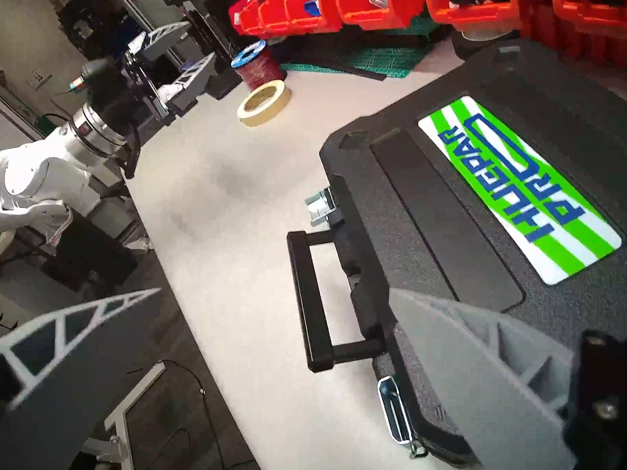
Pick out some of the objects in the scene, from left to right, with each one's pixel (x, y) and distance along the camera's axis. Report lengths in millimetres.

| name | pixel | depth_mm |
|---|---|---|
| masking tape roll | [264, 103] | 710 |
| green mat | [393, 63] | 536 |

